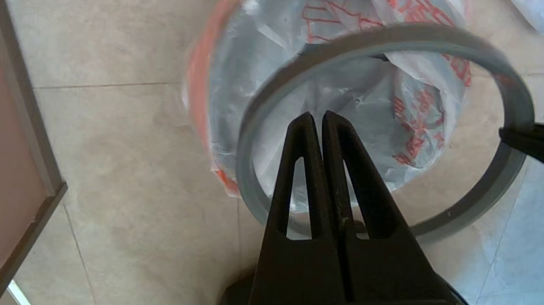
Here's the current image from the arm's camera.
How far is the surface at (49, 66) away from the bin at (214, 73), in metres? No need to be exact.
around 0.39 metres
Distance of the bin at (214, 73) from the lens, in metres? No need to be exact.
around 0.32 metres
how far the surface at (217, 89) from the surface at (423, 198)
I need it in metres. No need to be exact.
around 0.63 metres
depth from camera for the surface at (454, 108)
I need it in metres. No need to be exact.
around 0.35 metres
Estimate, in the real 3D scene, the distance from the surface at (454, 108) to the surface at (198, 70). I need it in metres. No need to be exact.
around 0.24 metres
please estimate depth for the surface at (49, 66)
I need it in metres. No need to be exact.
around 0.57 metres
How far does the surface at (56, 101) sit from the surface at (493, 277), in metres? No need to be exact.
around 1.03 metres
